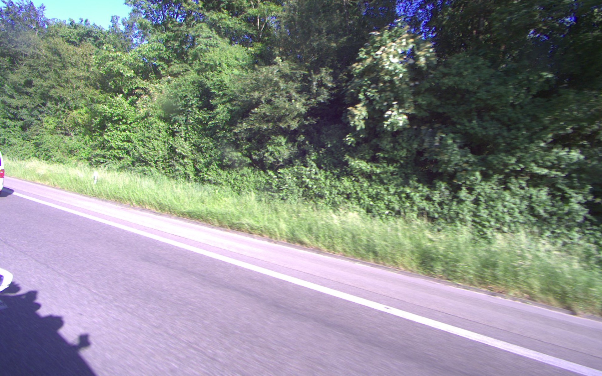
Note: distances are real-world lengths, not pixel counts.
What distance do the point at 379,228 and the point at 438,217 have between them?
2.62 meters

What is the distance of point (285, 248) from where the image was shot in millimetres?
8873

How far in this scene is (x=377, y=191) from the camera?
1156cm

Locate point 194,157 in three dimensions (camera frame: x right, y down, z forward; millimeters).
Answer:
(-6194, -2162, 17707)

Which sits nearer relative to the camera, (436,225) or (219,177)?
(436,225)

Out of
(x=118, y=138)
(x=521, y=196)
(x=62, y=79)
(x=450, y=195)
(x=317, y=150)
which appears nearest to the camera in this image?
(x=521, y=196)

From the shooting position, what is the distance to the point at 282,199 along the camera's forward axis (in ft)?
45.1

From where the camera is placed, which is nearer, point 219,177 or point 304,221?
point 304,221

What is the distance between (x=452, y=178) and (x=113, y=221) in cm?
1144

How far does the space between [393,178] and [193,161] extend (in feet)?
38.0

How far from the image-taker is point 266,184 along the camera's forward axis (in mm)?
14545

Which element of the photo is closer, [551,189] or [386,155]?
[551,189]

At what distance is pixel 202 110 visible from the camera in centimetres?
1842

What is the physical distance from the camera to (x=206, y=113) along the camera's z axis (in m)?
17.5

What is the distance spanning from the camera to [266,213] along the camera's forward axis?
38.1 feet

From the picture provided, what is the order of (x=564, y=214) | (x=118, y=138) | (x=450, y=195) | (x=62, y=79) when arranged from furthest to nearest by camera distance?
(x=62, y=79) > (x=118, y=138) > (x=450, y=195) > (x=564, y=214)

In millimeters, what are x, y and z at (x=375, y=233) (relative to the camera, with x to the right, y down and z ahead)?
(2027, 979, 8571)

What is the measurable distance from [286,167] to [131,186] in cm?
761

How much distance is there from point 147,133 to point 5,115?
25918mm

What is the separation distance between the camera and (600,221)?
866 cm

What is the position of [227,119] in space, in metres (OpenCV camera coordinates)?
(-3.85, -3.80, 15.87)

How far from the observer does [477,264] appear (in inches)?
274

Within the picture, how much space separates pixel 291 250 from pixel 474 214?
5.89 m
